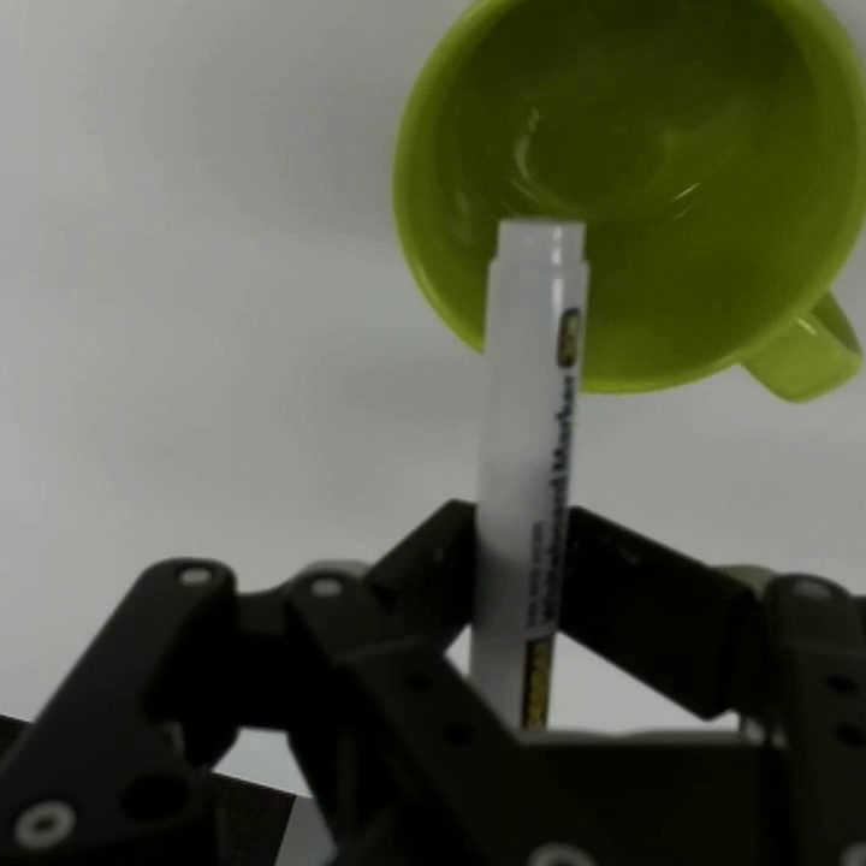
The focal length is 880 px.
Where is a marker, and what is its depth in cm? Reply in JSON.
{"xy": [527, 476], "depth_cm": 14.1}
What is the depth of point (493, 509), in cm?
14.5
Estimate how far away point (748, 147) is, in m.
0.218
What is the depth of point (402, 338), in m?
0.301
